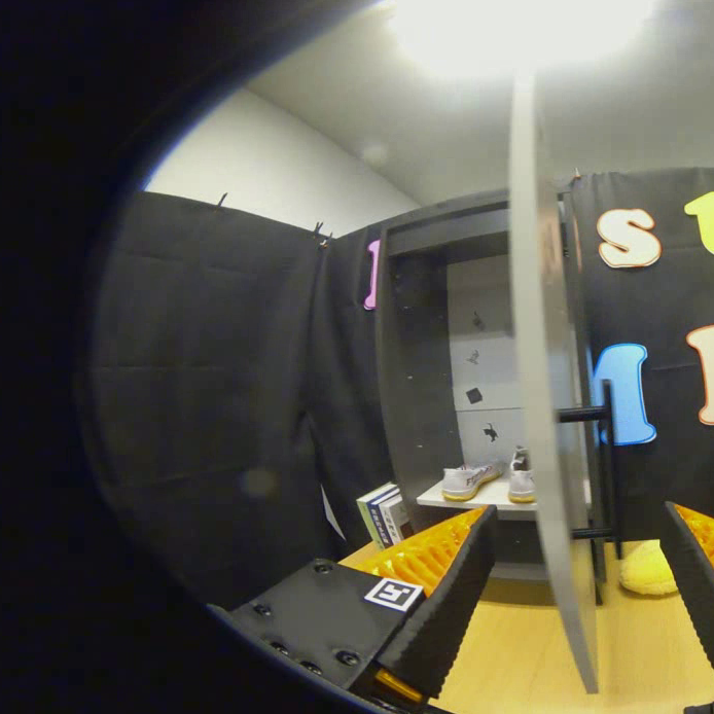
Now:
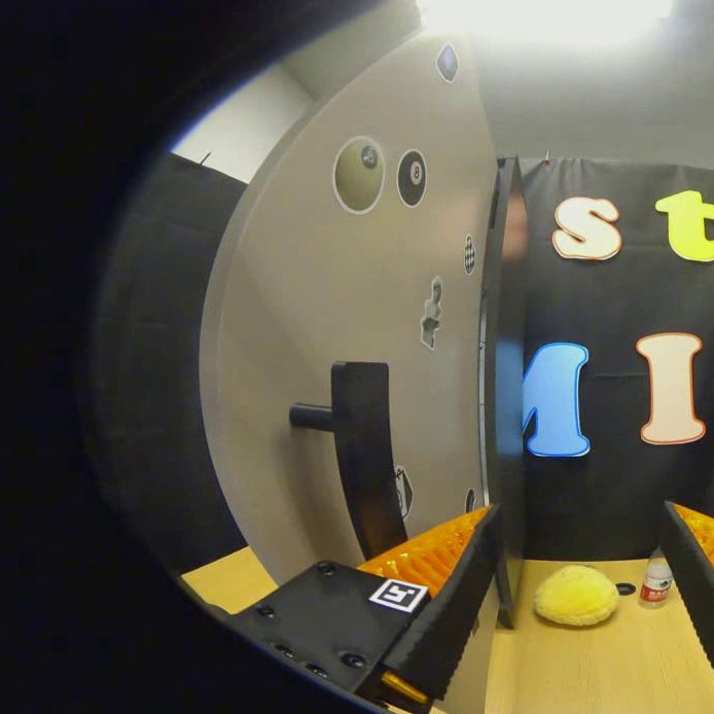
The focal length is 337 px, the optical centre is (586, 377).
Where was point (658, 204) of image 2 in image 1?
[687, 207]
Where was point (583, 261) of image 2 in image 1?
[630, 269]
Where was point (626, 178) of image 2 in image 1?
[653, 186]
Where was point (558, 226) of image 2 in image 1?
[602, 239]
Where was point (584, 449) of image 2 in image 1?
[651, 435]
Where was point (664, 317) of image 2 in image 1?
[707, 311]
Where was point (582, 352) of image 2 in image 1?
[641, 350]
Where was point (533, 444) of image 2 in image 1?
[608, 436]
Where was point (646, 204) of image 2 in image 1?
[676, 209]
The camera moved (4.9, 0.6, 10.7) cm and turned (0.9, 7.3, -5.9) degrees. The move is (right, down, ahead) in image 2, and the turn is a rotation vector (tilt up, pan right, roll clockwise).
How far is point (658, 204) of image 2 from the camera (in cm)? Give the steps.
In image 1: (687, 207)
Lens distortion: too large to triangulate
Depth ≈ 81.3 cm
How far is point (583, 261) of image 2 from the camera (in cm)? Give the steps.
In image 1: (630, 269)
Lens distortion: too large to triangulate
Depth ≈ 80.0 cm
